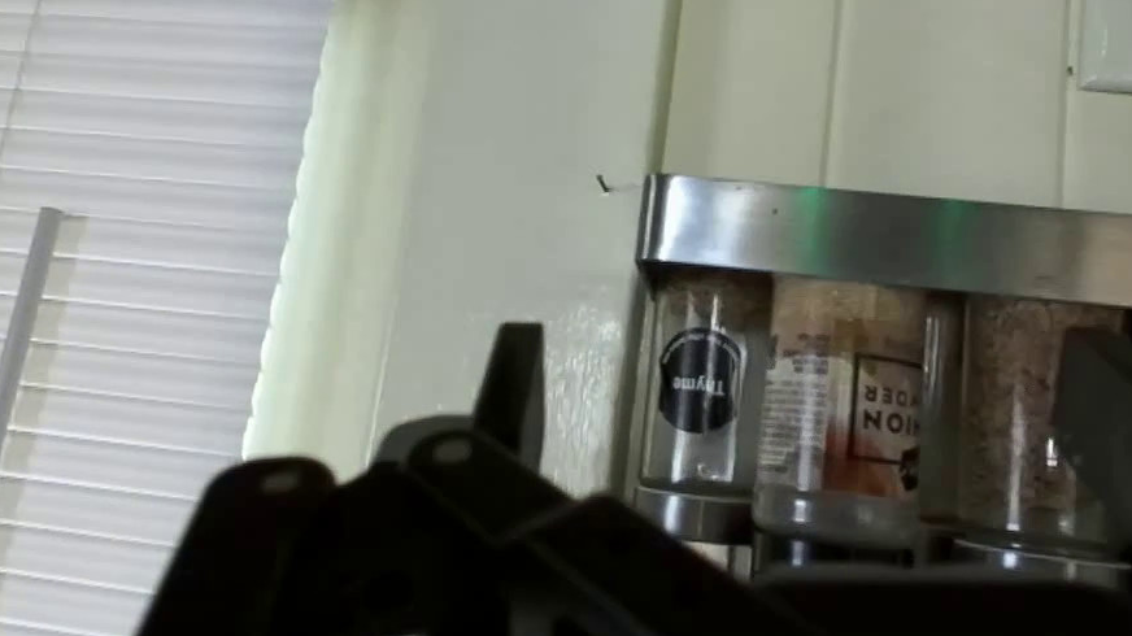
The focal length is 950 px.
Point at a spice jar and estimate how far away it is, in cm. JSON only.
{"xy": [1027, 499], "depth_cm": 24.7}
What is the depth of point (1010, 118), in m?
0.344
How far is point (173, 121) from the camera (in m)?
0.477
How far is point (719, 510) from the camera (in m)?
0.282
